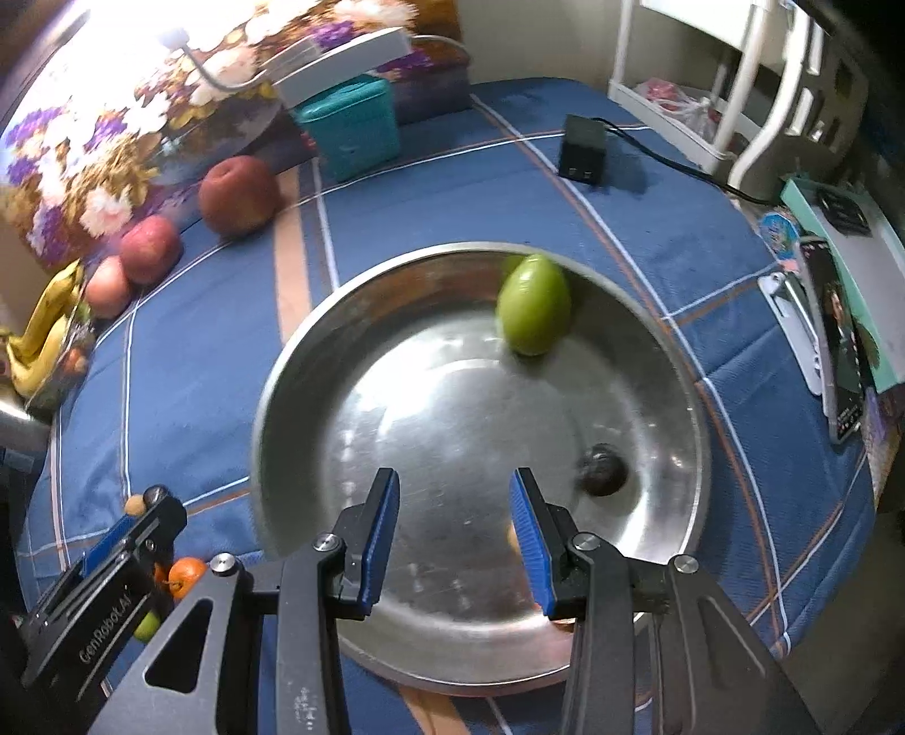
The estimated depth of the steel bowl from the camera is 7.8 inches.
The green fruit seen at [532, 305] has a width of 1.6 inches.
